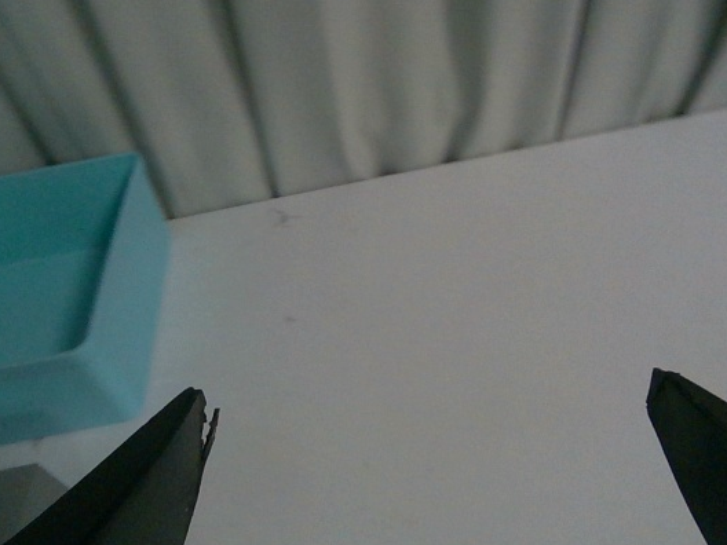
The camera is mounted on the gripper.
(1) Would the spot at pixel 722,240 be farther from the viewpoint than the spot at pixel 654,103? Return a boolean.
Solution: false
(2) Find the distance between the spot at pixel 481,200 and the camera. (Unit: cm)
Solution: approx. 57.3 centimeters
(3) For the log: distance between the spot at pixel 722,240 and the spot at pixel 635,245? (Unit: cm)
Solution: approx. 7.6 centimeters
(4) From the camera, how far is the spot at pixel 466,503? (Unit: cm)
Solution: approx. 36.8 centimeters
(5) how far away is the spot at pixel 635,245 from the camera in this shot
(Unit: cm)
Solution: approx. 50.7 centimeters
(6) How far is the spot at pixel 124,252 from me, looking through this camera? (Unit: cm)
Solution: approx. 45.0 centimeters
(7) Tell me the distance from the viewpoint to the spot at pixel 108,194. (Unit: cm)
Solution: approx. 53.5 centimeters
